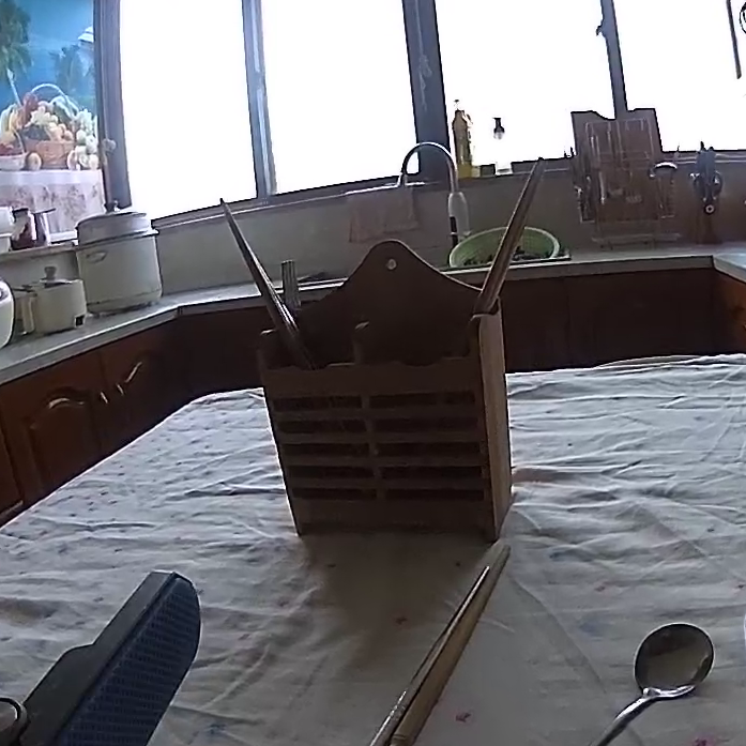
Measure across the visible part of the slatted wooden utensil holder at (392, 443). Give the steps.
Actual span ≈ 19.4 cm
Edges: (381, 242), (385, 531)
Span in pixels = √((385 − 381)² + (531 − 242)²) = 289 px
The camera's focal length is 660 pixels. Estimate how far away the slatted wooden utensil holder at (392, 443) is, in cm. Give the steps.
Distance = focal length × actual span / span in pixels = 660 × 19.4 / 289 = 44.3 cm
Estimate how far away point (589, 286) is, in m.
1.545
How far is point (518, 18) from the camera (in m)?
2.090
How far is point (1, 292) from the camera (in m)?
1.226
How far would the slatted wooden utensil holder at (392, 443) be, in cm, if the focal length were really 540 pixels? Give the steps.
Distance = focal length × actual span / span in pixels = 540 × 19.4 / 289 = 36.2 cm
